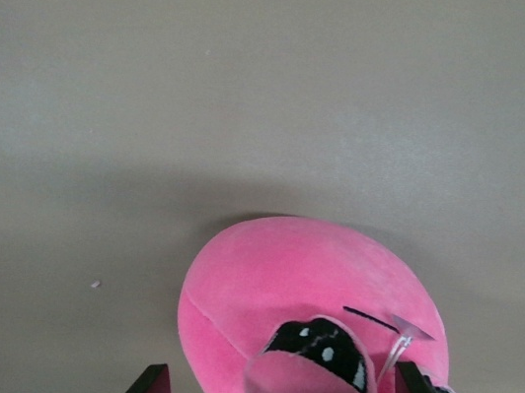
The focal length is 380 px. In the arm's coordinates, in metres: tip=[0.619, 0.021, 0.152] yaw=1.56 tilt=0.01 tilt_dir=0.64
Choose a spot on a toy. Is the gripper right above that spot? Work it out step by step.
Toy: at (300, 313)
Going straight down, the gripper lands at: (283, 369)
Error right in the image ≈ 0.008 m
Error up in the image ≈ 0.018 m
Image right, in the arm's axes = (cos(yaw), sin(yaw)) = (cos(1.56), sin(1.56)) = (0.011, 1.000)
Image up, in the arm's axes = (-sin(yaw), cos(yaw)) = (-1.000, 0.011)
Move = error right · image right + error up · image up = 0.008 · (0.011, 1.000) + 0.018 · (-1.000, 0.011) = (-0.018, 0.008) m
New position = tip + move = (0.619, 0.021) + (-0.018, 0.008) = (0.601, 0.029) m
Distance to move = √((-0.018)² + 0.008²) = 0.01970 m
Lined up (within 0.02 m)? 0.01970 < 0.02, so yes
